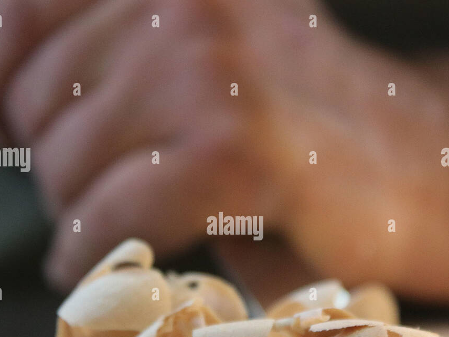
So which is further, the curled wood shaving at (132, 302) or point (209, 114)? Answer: Point (209, 114).
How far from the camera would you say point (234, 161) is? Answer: 33.2 centimetres.
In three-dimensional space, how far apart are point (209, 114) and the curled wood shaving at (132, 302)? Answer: 12.5 centimetres.
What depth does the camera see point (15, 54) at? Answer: 33.3 centimetres.
